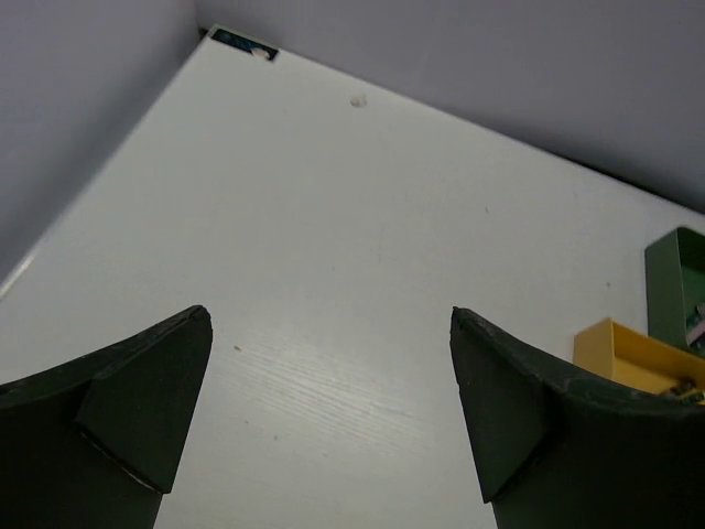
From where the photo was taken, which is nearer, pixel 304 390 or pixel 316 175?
pixel 304 390

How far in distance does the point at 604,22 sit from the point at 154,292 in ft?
2.151

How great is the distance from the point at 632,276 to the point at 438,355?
354mm

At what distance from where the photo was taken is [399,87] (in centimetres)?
72.1

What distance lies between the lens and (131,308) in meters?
0.481

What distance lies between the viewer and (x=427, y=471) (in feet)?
1.524

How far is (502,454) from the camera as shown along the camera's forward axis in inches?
3.90

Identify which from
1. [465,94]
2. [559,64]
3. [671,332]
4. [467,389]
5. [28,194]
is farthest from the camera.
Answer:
[465,94]

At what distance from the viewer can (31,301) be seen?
1.521 feet

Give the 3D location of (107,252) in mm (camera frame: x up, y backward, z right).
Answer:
(19, -504, -278)

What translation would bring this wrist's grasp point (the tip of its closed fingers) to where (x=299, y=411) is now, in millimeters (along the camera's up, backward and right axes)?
(-138, -317, -44)

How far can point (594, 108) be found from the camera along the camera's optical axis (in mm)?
656

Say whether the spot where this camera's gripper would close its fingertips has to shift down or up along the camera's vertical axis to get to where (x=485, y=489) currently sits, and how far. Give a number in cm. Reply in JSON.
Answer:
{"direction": "down", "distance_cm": 4.1}

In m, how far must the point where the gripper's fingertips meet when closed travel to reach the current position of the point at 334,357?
0.361

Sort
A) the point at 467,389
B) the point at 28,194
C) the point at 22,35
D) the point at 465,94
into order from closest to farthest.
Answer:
the point at 467,389 < the point at 22,35 < the point at 28,194 < the point at 465,94

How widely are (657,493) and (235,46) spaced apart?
784 millimetres

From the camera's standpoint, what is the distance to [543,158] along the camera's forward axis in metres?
0.722

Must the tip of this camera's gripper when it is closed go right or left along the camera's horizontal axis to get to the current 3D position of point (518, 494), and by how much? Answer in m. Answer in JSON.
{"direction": "right", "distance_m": 0.042}

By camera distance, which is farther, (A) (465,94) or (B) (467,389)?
(A) (465,94)

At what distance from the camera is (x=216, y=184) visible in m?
0.574

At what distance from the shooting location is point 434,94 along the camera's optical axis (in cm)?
71.3

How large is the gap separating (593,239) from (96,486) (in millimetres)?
728

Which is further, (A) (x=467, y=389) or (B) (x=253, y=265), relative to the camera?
(B) (x=253, y=265)

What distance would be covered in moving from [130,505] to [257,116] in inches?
24.35

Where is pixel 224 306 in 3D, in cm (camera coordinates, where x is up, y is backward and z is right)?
(-4.4, -50.2, -13.9)

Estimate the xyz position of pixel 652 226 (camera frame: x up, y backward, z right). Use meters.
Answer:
(0.069, -0.700, 0.505)

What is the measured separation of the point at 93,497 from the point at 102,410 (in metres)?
0.016
